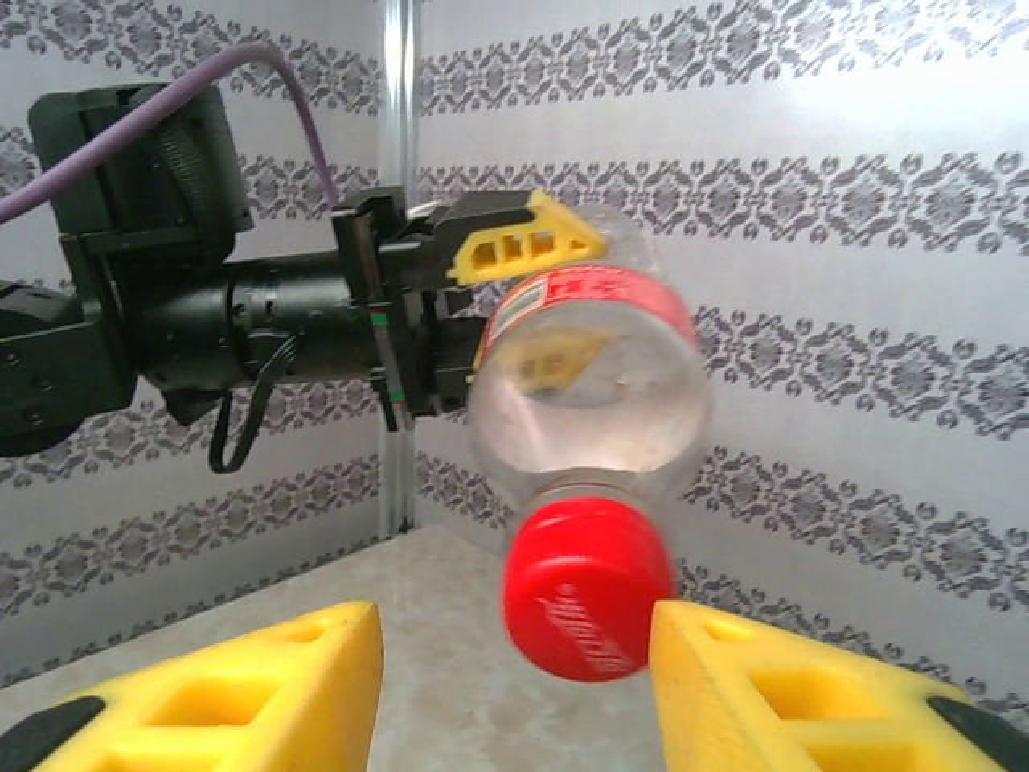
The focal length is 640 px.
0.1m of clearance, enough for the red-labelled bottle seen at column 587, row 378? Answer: yes
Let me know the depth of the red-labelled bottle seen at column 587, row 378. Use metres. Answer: 0.153m
